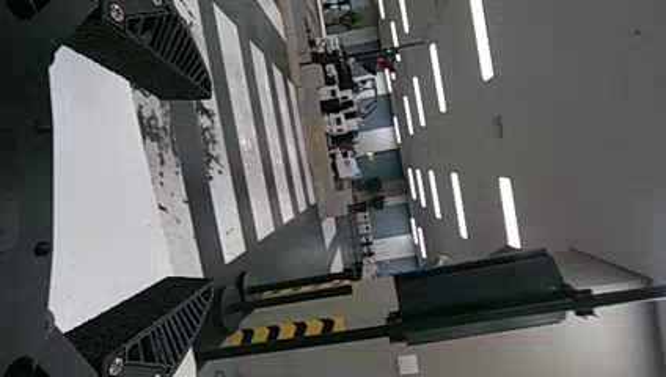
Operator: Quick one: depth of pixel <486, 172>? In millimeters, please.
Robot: 4600 millimeters, roughly.
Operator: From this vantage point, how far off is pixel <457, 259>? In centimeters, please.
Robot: 717.6 centimeters, roughly.
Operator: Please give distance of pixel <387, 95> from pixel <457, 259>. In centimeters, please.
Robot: Close to 852.0 centimeters.
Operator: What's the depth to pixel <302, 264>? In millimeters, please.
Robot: 4646 millimeters.
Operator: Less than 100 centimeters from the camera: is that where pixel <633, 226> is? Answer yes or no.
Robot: No.
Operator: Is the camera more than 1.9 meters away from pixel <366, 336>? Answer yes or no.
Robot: No.
